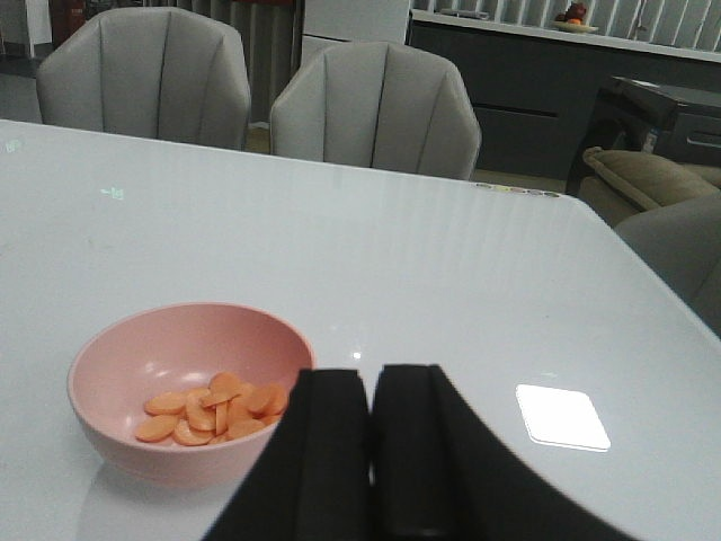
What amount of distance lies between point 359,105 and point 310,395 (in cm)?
128.5

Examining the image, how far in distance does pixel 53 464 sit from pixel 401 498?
0.303m

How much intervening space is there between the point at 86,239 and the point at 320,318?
263 millimetres

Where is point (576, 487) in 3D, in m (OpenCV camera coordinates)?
(0.137, 0.144, 0.351)

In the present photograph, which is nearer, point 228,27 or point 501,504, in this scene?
point 501,504

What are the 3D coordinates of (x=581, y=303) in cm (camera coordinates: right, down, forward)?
(23.3, 4.8, 57.8)

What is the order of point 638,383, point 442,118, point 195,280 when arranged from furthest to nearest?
point 442,118, point 195,280, point 638,383

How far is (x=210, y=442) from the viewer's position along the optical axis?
33.2cm

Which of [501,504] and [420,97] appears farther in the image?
[420,97]

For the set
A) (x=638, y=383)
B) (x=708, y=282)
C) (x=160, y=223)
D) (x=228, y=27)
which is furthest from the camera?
(x=228, y=27)

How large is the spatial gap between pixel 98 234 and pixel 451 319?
0.370 metres

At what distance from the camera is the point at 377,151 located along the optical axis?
135.7 centimetres

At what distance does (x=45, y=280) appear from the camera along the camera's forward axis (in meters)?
0.487

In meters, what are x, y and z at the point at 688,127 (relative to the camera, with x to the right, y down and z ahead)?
(0.978, -0.382, 1.652)

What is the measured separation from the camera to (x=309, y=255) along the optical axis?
59.7cm

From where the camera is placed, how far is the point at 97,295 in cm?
47.5

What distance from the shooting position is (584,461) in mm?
371

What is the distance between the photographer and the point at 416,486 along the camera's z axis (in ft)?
0.279

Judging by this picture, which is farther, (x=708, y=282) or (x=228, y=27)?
(x=228, y=27)

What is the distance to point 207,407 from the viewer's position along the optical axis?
348 millimetres

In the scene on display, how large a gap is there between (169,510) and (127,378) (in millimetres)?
89

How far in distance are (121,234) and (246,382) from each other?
11.55 inches

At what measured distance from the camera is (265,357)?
0.376 metres
